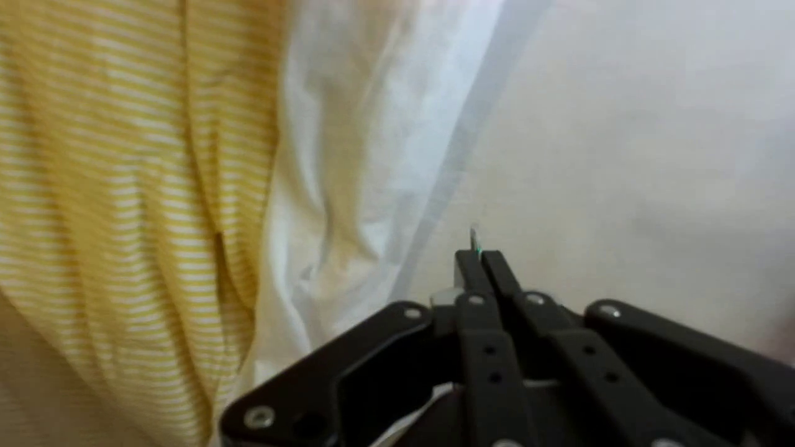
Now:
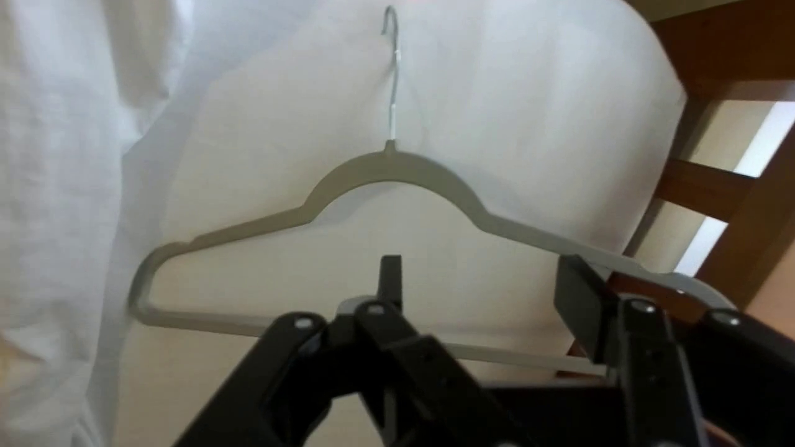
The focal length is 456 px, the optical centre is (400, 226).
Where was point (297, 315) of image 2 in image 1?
on the gripper
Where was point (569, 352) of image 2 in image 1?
out of view
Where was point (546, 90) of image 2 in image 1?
out of view
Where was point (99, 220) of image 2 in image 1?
[448, 103]
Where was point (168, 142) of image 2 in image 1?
[513, 11]
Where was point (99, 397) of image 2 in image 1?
hidden
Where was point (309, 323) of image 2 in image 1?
on the gripper
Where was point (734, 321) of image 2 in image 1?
on the gripper
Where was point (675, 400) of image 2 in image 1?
on the gripper
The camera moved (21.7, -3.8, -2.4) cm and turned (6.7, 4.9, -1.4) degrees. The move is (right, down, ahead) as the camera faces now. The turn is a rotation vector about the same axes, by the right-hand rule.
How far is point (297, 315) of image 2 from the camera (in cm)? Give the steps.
In image 1: it moves with the camera, so can't triangulate
Estimated depth ≈ 11.7 cm
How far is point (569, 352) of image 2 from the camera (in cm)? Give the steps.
In image 1: out of view, so can't triangulate
Estimated depth ≈ 43.6 cm
